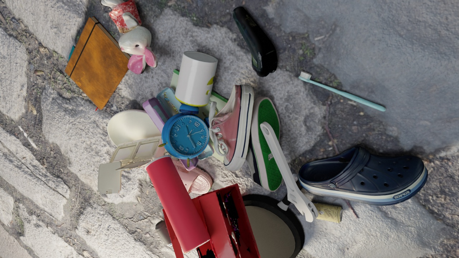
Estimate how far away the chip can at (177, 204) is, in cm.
77.1
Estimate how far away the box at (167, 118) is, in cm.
86.3
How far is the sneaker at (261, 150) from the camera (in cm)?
77.3
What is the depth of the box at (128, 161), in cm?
85.1
